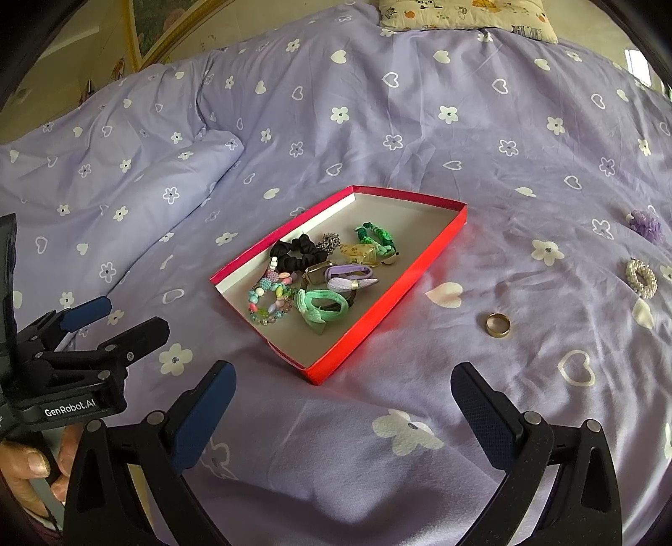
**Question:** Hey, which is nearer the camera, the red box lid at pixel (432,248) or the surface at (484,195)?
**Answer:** the red box lid at pixel (432,248)

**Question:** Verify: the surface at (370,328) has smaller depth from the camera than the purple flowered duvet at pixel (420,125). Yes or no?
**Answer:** yes

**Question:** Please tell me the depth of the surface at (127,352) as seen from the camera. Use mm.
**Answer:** roughly 102 millimeters

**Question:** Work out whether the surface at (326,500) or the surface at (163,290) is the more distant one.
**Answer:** the surface at (163,290)

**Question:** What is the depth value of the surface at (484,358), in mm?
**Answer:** roughly 169 millimeters

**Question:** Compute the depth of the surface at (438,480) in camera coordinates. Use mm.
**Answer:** roughly 92 millimeters

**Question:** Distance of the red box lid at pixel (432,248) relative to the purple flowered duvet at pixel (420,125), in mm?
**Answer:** roughly 354 millimeters

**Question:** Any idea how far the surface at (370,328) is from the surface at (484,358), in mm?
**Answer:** roughly 95 millimeters

